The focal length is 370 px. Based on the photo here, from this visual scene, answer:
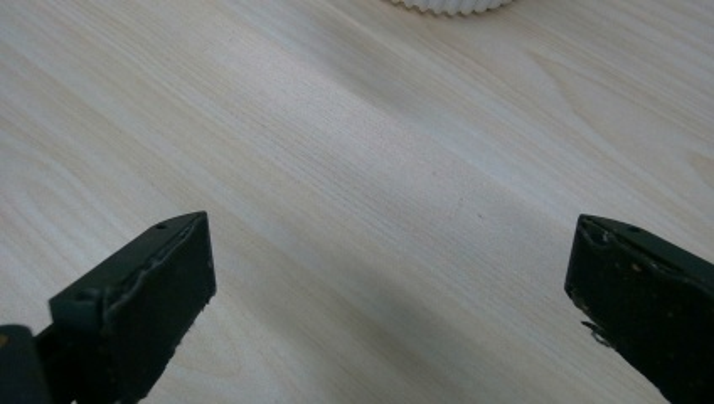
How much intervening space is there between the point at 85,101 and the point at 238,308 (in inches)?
4.93

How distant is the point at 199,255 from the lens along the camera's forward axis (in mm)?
83

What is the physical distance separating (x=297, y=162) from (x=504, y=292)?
0.346ft

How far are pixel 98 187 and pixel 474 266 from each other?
16.9 cm

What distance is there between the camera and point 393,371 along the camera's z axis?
0.471ft

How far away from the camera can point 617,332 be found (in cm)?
7.6

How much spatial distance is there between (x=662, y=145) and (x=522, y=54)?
0.08 meters

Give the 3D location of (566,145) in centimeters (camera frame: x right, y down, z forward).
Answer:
(9.8, -2.6, 17.0)

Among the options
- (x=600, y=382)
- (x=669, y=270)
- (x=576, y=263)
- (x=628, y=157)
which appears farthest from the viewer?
(x=628, y=157)

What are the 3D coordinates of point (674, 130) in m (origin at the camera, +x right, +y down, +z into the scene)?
(0.151, -0.034, 0.173)

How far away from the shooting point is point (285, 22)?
187 millimetres

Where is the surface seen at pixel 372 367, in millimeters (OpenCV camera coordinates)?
(7, 66, 144)

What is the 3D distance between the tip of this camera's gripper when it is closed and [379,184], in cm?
5.4

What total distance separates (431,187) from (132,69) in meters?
0.16

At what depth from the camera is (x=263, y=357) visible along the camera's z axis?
144 mm

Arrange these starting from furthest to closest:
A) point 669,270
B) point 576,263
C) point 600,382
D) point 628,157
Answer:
1. point 628,157
2. point 600,382
3. point 576,263
4. point 669,270

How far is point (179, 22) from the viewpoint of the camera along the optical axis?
18.7 centimetres

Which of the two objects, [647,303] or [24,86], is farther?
[24,86]

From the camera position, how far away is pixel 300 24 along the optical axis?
187mm

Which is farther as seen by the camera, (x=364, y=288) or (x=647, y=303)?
(x=364, y=288)

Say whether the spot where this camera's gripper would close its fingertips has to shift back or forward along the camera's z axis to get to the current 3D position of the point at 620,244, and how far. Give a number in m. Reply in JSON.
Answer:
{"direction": "back", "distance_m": 0.039}

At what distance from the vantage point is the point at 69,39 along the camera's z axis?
0.601 feet

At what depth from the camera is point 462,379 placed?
14.3 cm

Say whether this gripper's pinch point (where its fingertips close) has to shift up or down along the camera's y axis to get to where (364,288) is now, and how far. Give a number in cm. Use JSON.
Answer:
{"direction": "down", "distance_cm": 3.0}

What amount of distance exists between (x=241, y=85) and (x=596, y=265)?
16.2 cm

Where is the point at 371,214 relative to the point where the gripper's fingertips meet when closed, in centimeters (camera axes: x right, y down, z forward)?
(-0.2, -0.1, 4.8)
